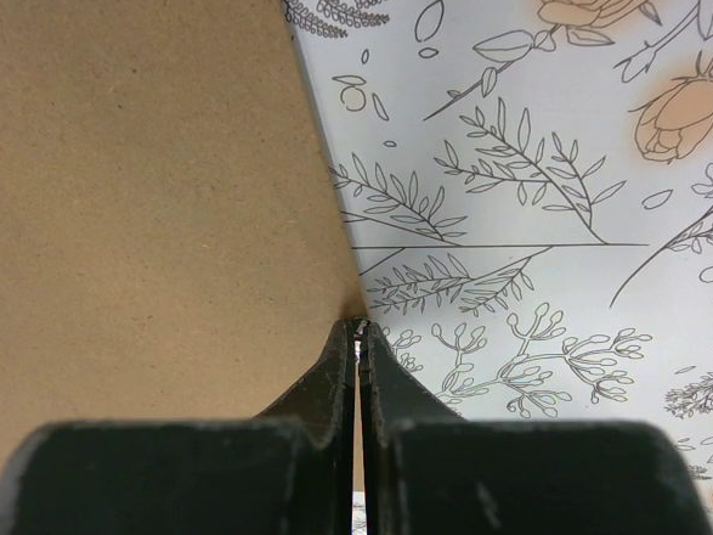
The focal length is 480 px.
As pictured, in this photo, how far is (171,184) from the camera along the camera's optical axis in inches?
5.11

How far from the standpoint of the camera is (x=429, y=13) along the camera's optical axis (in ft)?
0.33

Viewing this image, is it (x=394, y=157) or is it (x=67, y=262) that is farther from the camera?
(x=67, y=262)

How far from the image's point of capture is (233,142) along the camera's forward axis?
0.12 m

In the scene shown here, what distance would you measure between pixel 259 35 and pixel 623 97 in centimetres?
8.2

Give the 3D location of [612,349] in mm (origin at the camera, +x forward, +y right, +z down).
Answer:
(147, 81, 26)

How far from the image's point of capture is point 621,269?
0.13 metres

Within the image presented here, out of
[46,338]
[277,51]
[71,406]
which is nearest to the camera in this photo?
[277,51]

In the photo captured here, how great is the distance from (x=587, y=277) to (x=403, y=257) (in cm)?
5.2

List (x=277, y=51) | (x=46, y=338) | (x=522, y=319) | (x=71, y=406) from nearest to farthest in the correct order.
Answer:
(x=277, y=51)
(x=522, y=319)
(x=46, y=338)
(x=71, y=406)

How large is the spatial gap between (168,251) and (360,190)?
0.203 ft

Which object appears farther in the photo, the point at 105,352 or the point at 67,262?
the point at 105,352

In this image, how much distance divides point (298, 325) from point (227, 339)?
0.03m

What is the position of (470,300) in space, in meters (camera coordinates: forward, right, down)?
(0.143, 0.035, 0.010)

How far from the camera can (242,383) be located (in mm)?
179

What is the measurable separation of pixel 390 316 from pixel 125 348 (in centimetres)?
9.8

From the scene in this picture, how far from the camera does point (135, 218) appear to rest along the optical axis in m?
0.14

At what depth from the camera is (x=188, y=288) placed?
5.97 inches

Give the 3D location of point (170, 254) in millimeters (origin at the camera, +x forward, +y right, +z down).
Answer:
(144, -56, -4)

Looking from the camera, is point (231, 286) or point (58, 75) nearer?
point (58, 75)

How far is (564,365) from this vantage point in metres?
0.15

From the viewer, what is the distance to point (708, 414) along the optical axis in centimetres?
15.7

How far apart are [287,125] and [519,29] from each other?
56mm
